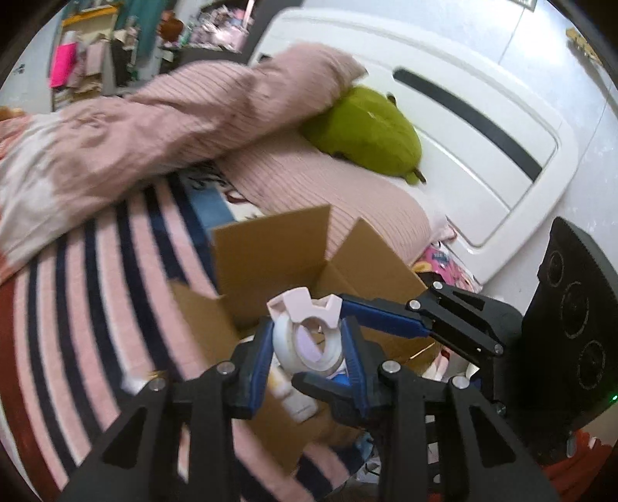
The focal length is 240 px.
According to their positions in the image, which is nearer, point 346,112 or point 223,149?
point 223,149

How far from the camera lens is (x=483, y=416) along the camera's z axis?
0.157 feet

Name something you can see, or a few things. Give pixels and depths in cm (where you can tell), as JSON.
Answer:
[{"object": "white dispenser", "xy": [306, 338]}, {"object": "open cardboard box", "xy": [270, 250], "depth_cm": 22.3}, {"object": "green plush", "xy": [366, 131], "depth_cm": 49.3}, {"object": "pink pillow", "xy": [329, 193], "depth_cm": 44.3}, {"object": "white headboard", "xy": [462, 136], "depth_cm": 48.0}, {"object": "striped bedspread", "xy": [97, 289]}]

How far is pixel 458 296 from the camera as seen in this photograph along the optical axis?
0.129 metres

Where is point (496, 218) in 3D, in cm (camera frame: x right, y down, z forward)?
(50.2, -11.4, 47.8)

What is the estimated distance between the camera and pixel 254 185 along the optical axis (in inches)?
18.15

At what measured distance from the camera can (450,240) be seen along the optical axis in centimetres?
58.2

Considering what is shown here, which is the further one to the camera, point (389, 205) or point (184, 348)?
point (389, 205)

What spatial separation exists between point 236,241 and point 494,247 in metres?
0.643

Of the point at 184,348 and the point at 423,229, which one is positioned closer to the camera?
the point at 184,348

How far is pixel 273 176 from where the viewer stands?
452 mm

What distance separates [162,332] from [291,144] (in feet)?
1.652

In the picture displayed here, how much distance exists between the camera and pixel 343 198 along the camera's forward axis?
17.02 inches

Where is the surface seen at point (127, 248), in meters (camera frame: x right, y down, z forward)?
(-0.297, -0.022, 0.306)

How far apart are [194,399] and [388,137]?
0.594 meters

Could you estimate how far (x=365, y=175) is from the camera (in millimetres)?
539

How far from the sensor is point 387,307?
0.408 feet

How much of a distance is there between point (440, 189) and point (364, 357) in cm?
64.5
